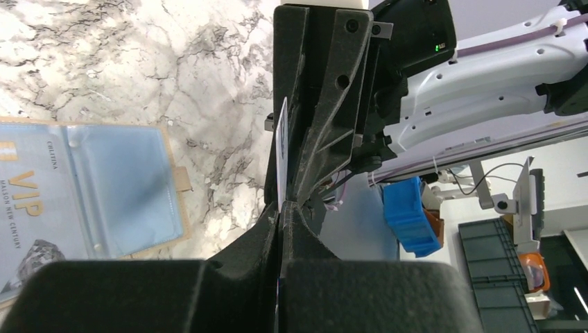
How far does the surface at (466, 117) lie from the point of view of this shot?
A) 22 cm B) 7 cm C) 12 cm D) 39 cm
D
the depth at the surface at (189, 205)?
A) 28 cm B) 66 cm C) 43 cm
A
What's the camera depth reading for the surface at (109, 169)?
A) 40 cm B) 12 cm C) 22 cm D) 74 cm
C
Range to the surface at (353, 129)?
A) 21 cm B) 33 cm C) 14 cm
A
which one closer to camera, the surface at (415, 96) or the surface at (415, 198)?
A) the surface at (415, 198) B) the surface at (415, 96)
B
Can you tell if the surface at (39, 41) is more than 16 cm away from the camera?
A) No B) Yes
B
